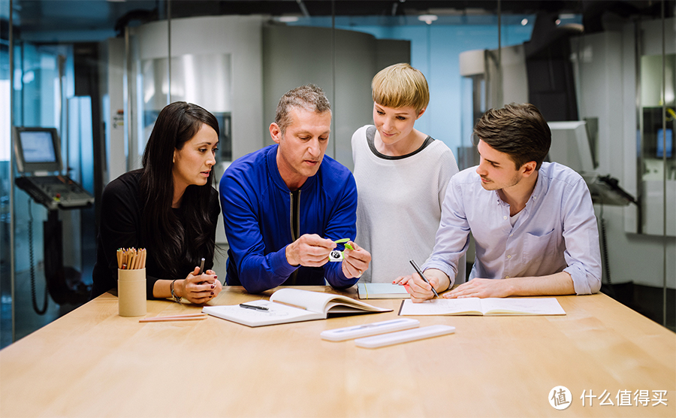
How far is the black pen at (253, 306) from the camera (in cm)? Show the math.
Opposite edges: (239, 304), (268, 309)
Real size across the view ≈ 10.3 cm
Size in pixels = √((268 - 239)² + (309 - 304)²) = 29 px
Focal length ≈ 530 px
Distance = focal length · real size / size in pixels = 530 · 10.3 / 29 = 188.2 cm
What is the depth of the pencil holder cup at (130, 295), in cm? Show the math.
Opposite edges: (131, 269), (132, 316)
Real size across the view ≈ 15.8 cm
Size in pixels = √((132 - 131)² + (316 - 269)²) = 47 px
Distance = focal length · real size / size in pixels = 530 · 15.8 / 47 = 178.2 cm
